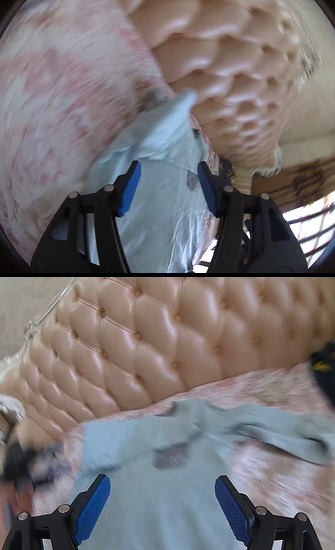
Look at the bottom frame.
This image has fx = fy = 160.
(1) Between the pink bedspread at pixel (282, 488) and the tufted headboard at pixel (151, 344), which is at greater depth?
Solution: tufted headboard
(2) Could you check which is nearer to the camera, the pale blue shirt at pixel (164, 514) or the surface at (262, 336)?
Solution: pale blue shirt at pixel (164, 514)
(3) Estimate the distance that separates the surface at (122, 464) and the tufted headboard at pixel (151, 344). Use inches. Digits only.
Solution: 13.6
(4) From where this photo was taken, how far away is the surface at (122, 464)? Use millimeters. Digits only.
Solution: 328
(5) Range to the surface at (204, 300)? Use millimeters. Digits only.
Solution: 366
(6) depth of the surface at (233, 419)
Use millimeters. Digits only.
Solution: 270
